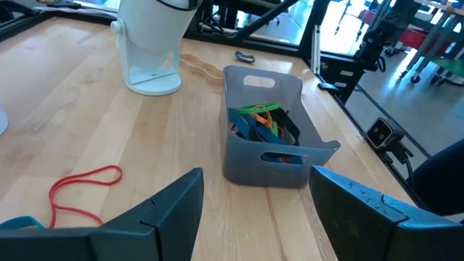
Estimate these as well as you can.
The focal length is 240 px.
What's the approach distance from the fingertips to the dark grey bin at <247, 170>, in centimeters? about 16.3 cm
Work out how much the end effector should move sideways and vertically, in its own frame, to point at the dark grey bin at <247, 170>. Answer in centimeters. right: 0.6 cm, then down: 8.9 cm
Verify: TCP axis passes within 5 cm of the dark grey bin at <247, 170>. no
